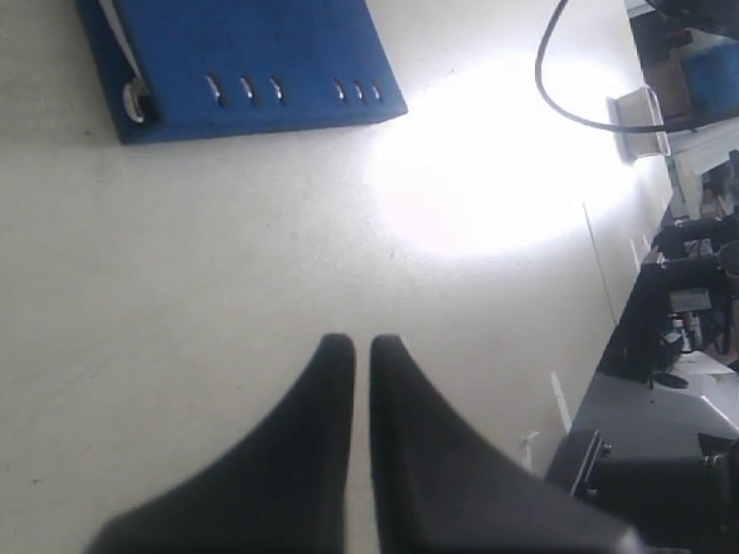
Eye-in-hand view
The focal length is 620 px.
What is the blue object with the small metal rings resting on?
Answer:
A pale tabletop
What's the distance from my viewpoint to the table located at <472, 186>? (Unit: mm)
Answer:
roughly 477 millimeters
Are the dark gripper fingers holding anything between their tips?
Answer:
No, nothing
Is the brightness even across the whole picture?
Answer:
No, there's a bright glare at upper right
